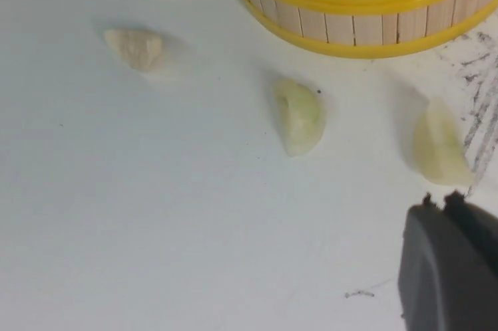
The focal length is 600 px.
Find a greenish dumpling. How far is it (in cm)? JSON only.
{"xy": [439, 144], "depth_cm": 36.5}
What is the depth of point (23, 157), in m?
0.471
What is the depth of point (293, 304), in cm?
36.5
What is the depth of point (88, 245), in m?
0.421
